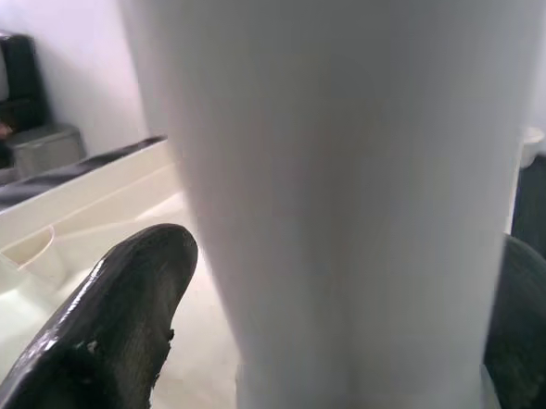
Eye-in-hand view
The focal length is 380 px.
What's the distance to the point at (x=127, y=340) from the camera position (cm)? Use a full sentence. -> The camera is separated from the point at (x=127, y=340) by 6.2 cm.
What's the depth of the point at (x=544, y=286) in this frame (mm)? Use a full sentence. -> The z-distance from the camera to the point at (x=544, y=286) is 63 mm.
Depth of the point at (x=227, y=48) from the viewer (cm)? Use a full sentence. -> The camera is separated from the point at (x=227, y=48) by 7.5 cm.
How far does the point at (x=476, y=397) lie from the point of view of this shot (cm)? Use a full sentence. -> From the lens, the point at (x=476, y=397) is about 6.9 cm away.
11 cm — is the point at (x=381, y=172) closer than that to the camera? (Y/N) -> Y.
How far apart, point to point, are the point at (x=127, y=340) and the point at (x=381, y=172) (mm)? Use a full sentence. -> The point at (x=127, y=340) and the point at (x=381, y=172) are 48 mm apart.
